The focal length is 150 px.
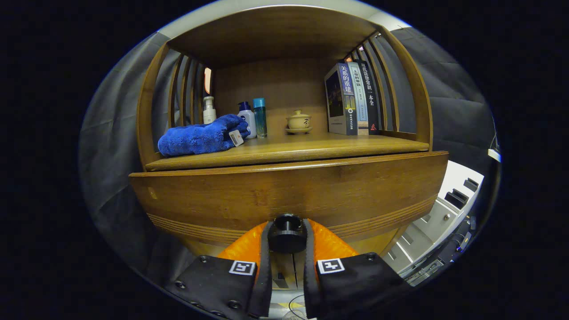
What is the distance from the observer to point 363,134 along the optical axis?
36.2 cm

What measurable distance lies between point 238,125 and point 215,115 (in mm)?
190

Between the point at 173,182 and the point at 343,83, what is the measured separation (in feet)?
1.471

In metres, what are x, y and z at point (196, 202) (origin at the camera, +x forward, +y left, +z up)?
(0.145, 0.112, -0.050)

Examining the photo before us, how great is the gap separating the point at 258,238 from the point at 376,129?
0.421 metres

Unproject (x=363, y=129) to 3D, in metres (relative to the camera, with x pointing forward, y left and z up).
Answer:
(0.357, -0.210, 0.118)

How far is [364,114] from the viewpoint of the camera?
34.3 cm

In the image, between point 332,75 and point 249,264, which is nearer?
point 249,264

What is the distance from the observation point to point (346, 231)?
15.7cm

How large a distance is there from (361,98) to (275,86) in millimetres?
333

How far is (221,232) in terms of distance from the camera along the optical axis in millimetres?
157

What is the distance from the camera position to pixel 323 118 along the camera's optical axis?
538 millimetres

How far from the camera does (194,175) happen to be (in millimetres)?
136

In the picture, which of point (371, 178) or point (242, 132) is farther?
point (242, 132)

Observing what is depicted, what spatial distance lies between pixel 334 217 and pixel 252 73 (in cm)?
62.2

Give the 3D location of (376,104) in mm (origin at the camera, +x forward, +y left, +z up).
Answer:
(329, -253, 205)

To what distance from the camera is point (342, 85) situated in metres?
0.321

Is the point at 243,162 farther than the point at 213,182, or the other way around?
the point at 243,162

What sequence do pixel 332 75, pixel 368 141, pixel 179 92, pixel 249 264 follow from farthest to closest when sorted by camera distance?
pixel 332 75, pixel 179 92, pixel 368 141, pixel 249 264

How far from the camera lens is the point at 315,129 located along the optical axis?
21.72 inches

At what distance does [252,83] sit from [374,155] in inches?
21.24

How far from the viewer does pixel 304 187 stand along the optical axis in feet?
0.460

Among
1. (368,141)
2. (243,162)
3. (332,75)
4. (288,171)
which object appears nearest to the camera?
(288,171)
